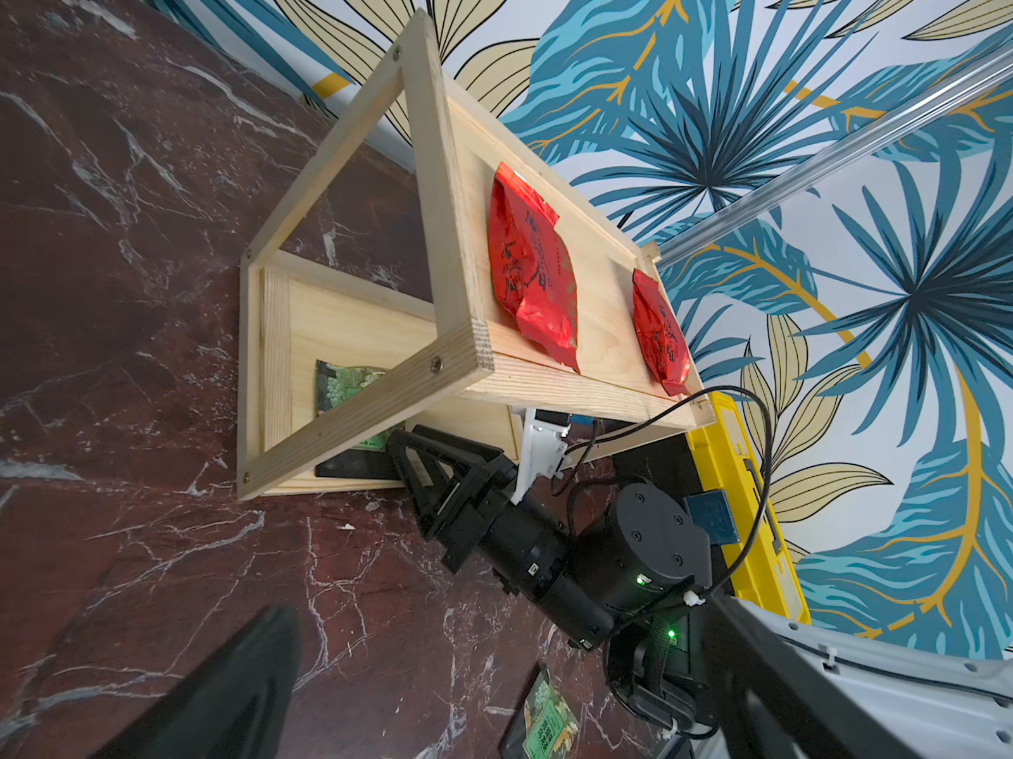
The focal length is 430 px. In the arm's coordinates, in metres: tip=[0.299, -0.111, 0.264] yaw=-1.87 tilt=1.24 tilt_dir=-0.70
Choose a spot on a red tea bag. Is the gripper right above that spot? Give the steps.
Red tea bag: at (528, 257)
Spot straight below the gripper: (157, 656)
Error right in the picture ~ 0.034 m
Error up in the picture ~ 0.149 m
Picture right, in the arm's axes = (cos(yaw), sin(yaw)) = (cos(-1.87), sin(-1.87)) = (-0.295, -0.956)
Picture up, in the arm's axes = (-sin(yaw), cos(yaw)) = (0.956, -0.295)
Move = error right * picture right + error up * picture up = 0.034 * (-0.295, -0.956) + 0.149 * (0.956, -0.295) = (0.132, -0.076) m
New position = tip + move = (0.299, -0.111) + (0.132, -0.076) = (0.431, -0.187) m
Distance to move = sqrt(0.132**2 + (-0.076)**2) = 0.152 m
Lined up (within 0.02 m)? 0.152 >= 0.02, so no
